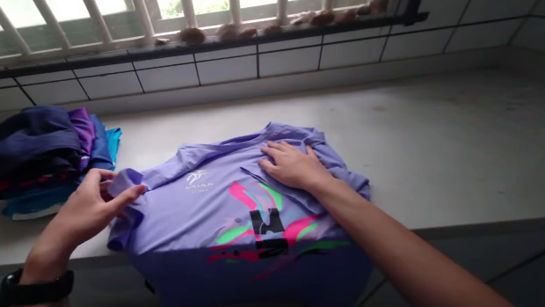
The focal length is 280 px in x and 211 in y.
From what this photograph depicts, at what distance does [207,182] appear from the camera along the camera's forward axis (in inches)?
17.57

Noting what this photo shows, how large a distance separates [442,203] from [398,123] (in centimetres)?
24.1

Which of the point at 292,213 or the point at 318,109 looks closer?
the point at 292,213

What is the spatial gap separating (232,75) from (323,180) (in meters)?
0.459

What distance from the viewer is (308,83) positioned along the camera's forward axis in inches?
30.48

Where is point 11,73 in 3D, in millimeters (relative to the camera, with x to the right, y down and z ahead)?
(-616, -258, 539)

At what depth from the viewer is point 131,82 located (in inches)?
25.12

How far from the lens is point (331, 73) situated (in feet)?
2.496

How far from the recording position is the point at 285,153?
46.8 cm

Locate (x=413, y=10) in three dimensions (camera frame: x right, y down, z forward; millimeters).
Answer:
(285, -399, 685)

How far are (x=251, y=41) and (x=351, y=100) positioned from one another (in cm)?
29.1

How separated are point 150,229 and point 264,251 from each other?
0.159 m

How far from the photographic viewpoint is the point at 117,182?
304 mm

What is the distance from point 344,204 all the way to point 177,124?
0.462 m

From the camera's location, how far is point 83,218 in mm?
247

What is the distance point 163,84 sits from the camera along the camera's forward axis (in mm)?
667

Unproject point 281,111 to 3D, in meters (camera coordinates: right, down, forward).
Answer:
(0.018, -0.132, 0.682)

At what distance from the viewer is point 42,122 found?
38.1 cm

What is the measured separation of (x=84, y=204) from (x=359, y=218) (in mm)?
306
